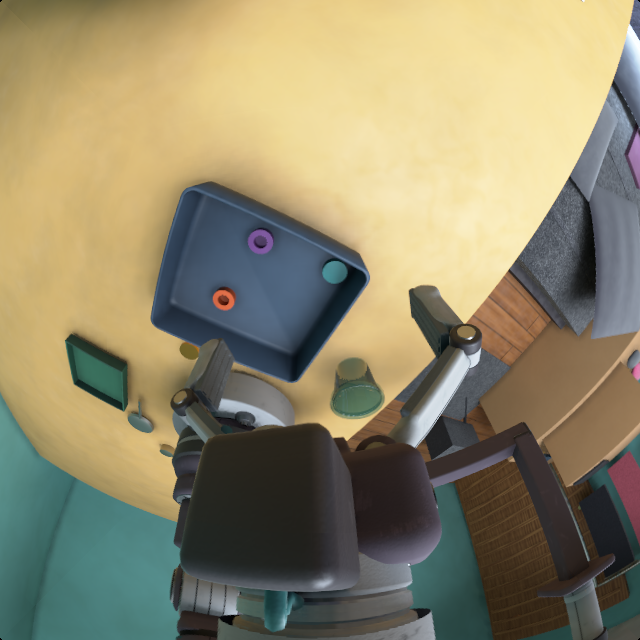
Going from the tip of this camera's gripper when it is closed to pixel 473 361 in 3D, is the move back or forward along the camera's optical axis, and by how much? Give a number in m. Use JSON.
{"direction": "back", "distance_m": 0.046}

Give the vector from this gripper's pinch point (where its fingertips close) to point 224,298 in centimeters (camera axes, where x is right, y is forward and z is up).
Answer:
(-9.3, 13.1, 2.4)

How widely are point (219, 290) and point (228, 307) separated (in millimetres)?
20

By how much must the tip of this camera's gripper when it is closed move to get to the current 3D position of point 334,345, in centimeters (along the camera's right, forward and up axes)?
(1.9, 17.9, -2.6)

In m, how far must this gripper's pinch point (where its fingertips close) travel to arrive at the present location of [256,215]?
0.100

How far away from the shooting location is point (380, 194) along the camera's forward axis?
0.218 metres

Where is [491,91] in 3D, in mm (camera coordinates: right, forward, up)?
(161, 153, 214)

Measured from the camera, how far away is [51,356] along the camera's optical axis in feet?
1.032

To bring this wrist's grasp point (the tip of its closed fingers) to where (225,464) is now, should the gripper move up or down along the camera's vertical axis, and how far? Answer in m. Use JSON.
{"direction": "down", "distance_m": 0.019}

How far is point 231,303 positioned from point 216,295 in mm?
17

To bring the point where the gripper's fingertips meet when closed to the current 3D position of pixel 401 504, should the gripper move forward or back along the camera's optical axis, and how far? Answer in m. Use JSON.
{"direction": "back", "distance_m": 0.088}

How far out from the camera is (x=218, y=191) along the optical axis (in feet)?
0.589

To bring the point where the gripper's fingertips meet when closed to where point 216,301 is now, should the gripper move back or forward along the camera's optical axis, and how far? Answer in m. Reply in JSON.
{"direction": "forward", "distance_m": 0.123}

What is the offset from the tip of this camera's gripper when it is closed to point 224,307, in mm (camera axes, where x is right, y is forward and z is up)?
(-92, 127, 15)

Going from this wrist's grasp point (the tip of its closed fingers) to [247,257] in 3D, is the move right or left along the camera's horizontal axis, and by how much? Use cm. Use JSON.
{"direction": "left", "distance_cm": 6.4}

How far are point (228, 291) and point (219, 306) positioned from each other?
2.0cm

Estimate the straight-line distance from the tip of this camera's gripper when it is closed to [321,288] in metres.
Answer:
0.134

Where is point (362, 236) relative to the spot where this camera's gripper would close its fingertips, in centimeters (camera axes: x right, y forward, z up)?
(4.1, 11.0, 7.9)

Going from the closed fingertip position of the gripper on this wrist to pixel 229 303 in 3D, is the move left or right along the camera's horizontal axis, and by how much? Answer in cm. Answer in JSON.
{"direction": "left", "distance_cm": 8.6}

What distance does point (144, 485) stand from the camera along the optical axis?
60.7cm
